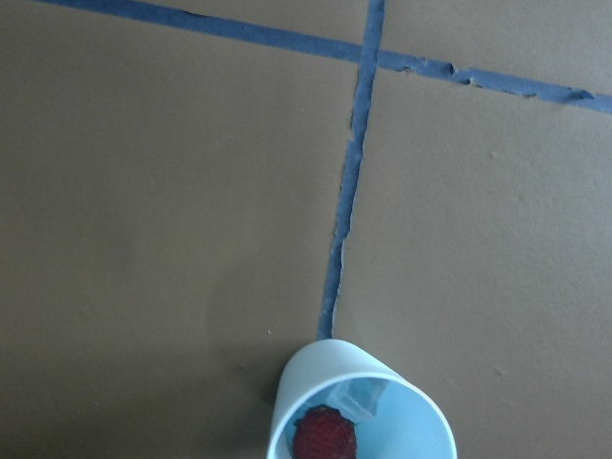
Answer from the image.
How far away does the point at (465, 169) sit from the point where this was shot?
A. 1009 millimeters B. 649 millimeters C. 417 millimeters D. 269 millimeters

D

Estimate depth: the cup seen at (367, 431).
A. 249 millimeters B. 121 millimeters

A

Compute the depth of the point at (429, 79) in camera coordinates.
A. 107 millimeters B. 168 millimeters C. 69 millimeters D. 263 millimeters

D

What's the straight distance from the strawberry seen at (325, 439) over to the point at (530, 112)?
A. 104 millimeters B. 213 millimeters C. 72 millimeters D. 149 millimeters

B

Give me the depth of the strawberry seen at (325, 439).
A. 238 millimeters B. 469 millimeters C. 334 millimeters D. 659 millimeters

A

how about the point at (451, 163), is it farther than 140 millimeters from the camera
A. Yes B. No

A

